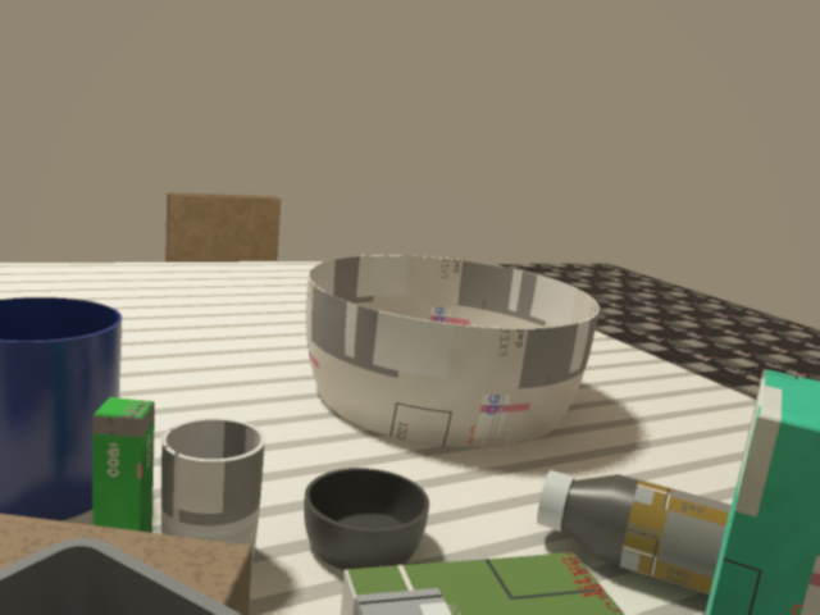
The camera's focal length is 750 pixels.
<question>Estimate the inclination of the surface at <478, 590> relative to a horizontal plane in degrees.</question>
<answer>Around 0 deg</answer>
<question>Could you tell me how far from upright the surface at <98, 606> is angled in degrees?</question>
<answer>Around 0 deg</answer>
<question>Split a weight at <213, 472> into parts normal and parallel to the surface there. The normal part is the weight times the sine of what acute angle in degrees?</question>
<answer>Around 0 deg</answer>
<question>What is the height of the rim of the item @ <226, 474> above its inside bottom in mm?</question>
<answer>Around 58 mm</answer>
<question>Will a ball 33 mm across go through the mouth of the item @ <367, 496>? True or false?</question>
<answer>True</answer>
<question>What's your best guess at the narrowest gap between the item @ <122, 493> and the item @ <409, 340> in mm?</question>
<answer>Around 182 mm</answer>
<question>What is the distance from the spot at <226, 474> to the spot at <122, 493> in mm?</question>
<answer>Around 47 mm</answer>
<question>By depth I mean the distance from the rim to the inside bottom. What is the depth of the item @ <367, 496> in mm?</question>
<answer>Around 23 mm</answer>
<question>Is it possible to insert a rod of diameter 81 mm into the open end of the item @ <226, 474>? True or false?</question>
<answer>False</answer>
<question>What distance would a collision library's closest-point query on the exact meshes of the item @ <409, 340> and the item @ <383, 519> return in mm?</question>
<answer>Around 90 mm</answer>
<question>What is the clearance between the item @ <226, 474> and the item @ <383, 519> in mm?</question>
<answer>Around 23 mm</answer>
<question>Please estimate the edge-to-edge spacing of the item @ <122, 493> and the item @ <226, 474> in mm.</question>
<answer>Around 4 mm</answer>
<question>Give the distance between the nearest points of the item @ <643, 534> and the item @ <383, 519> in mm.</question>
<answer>Around 59 mm</answer>
